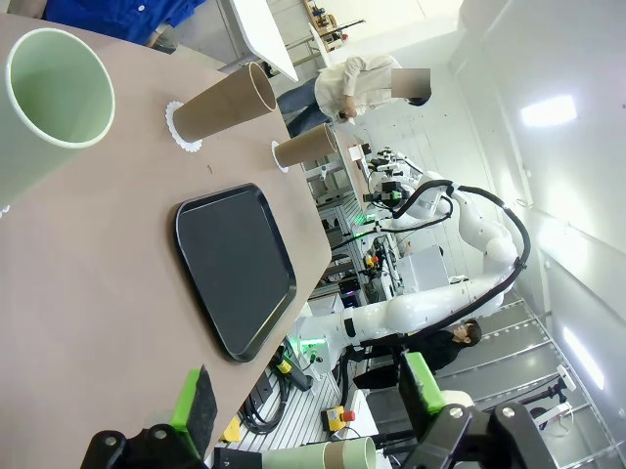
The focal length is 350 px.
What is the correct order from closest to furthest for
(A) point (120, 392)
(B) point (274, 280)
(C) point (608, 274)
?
1. (A) point (120, 392)
2. (B) point (274, 280)
3. (C) point (608, 274)

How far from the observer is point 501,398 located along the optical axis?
3007mm

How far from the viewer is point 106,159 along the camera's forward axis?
0.373 m

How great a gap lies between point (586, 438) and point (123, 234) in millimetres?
3821

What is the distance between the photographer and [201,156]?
1.931 feet

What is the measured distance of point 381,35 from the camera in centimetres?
363.1

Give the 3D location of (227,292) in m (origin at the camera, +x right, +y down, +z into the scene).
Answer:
(-0.133, 0.087, 0.545)

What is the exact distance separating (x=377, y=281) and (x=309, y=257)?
5.634ft

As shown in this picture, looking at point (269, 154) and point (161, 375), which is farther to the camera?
point (269, 154)

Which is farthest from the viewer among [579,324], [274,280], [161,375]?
[579,324]

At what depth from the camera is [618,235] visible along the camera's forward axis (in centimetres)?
216.7

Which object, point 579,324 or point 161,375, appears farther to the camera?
point 579,324

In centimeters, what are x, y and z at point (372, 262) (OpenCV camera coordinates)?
(44.3, 18.2, 257.5)

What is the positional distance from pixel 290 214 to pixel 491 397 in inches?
132.33

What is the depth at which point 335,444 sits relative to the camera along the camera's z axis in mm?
659

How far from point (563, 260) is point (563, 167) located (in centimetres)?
109.0

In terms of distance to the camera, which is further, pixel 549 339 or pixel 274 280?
pixel 549 339

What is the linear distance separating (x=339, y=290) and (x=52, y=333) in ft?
8.274

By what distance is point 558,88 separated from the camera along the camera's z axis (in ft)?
7.931

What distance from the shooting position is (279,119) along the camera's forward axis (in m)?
1.077

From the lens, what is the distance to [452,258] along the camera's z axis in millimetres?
4685

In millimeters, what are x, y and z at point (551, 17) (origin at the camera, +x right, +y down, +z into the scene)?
(2007, -1850, 2052)

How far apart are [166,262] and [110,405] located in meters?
0.203
